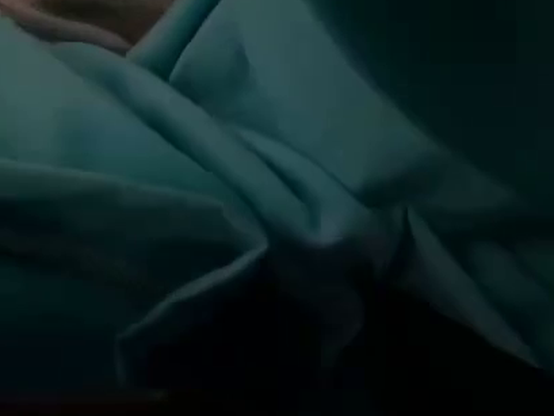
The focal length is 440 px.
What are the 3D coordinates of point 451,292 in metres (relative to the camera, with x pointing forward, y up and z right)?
(0.096, -0.019, 0.039)

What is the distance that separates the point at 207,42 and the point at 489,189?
0.08m

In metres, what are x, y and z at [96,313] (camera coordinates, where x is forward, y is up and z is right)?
(0.107, -0.026, -0.044)

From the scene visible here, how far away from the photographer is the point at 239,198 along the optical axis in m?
0.10

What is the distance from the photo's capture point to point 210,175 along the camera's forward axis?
0.11 m

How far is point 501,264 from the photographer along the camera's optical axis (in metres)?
0.10

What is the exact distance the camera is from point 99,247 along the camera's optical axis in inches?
4.16

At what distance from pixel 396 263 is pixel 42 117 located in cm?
9.6

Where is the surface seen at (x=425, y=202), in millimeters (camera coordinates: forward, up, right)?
(104, 1, 35)

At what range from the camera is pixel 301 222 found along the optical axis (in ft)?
0.33

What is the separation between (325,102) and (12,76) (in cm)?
8.2

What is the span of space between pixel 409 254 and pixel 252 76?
6.1 cm

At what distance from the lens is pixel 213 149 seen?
108mm

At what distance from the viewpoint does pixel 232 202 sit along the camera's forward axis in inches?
4.08

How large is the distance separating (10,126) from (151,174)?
4.0 centimetres

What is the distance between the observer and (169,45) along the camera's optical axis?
128 millimetres

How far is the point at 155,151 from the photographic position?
10.9cm
